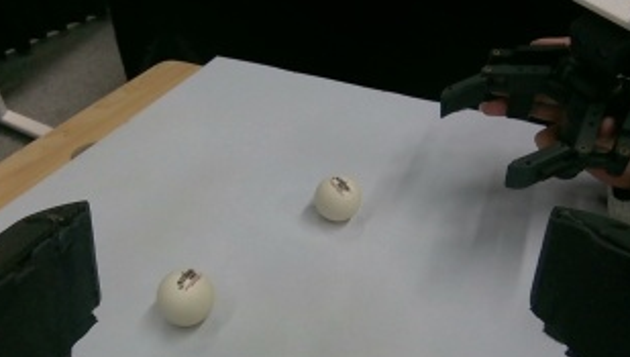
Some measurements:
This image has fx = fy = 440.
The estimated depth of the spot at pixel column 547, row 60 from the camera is 37.2cm.
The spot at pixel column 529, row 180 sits 31.2cm from the camera.
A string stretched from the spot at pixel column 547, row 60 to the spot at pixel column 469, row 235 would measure 15.2cm.
